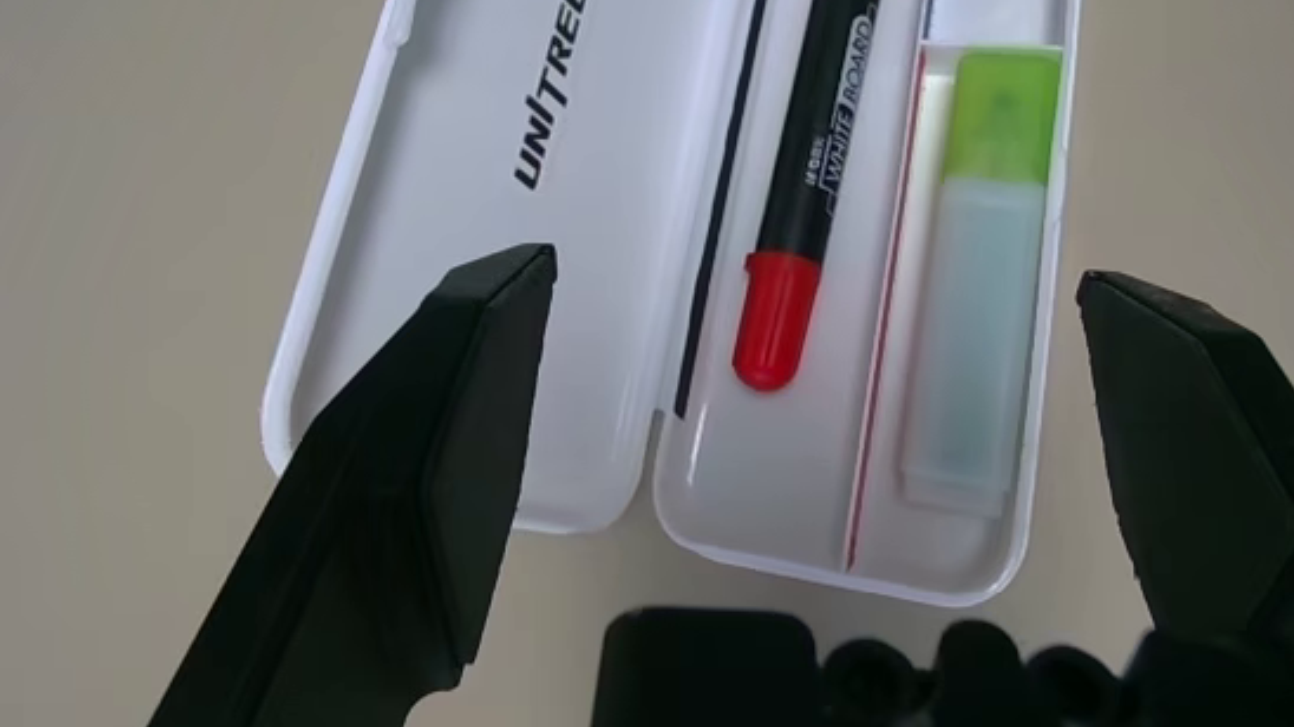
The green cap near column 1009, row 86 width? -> 1.0 in.
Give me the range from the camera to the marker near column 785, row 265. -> 9.1 in.
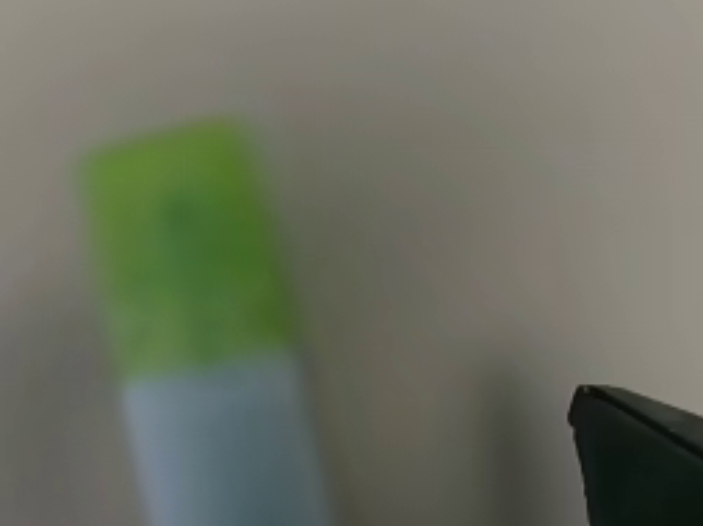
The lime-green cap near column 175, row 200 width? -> 1.0 in.
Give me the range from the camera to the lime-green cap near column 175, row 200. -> 6.1 in.
